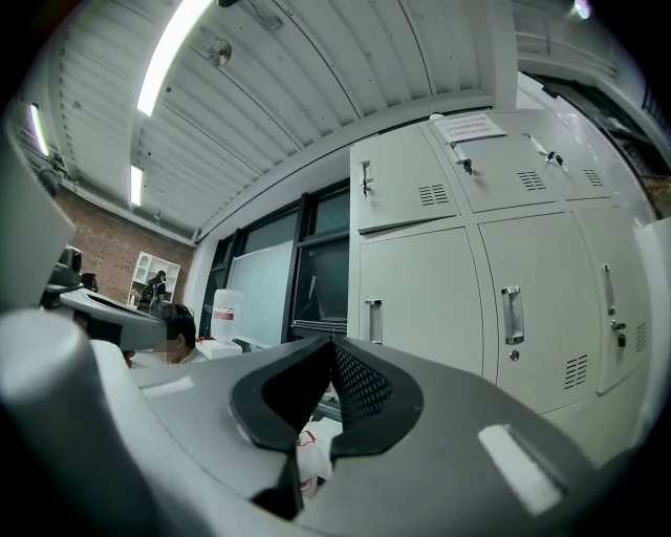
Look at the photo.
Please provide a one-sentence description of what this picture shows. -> A wide-angle view past a grey gripper with dark jaws shows an indoor room with pale metal storage units, dark-framed windows, a white ribbed ceiling and a person partly visible at the left.
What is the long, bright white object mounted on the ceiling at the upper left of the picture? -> It is a tubular or linear ceiling light.
Guess how far the surface at (228, 291) is from the lens. (Unit: cm) Digits only. -> 120.8
What's the extra depth of the surface at (404, 197) beyond the lockers at pixel (440, 284) in cm? Digits only. -> 9.1
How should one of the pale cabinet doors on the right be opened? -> Unlock it if necessary, then pull its handle gently.
